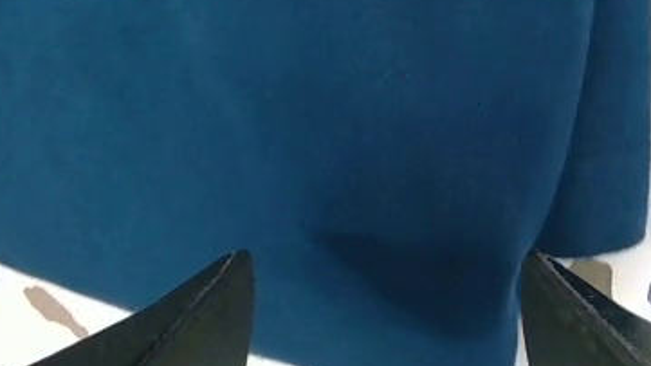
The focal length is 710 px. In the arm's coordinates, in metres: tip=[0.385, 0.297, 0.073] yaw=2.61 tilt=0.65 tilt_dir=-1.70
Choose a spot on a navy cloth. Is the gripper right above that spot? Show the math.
Navy cloth: pixel (302, 4)
Where the gripper would land: (405, 244)
Offset right in the image ~ -0.020 m
Offset up in the image ~ 0.054 m
Image right, in the arm's axes = (cos(yaw), sin(yaw)) = (cos(2.61), sin(2.61)) = (-0.862, 0.507)
Image up, in the arm's axes = (-sin(yaw), cos(yaw)) = (-0.507, -0.862)
Move = offset right * image right + offset up * image up = -0.020 * (-0.862, 0.507) + 0.054 * (-0.507, -0.862) = (-0.010, -0.057) m
New position = tip + move = (0.385, 0.297) + (-0.010, -0.057) = (0.375, 0.240) m
Length of the move = sqrt((-0.010)**2 + (-0.057)**2) = 0.058 m
Lined up (within 0.02 m)? 0.058 >= 0.02, so no
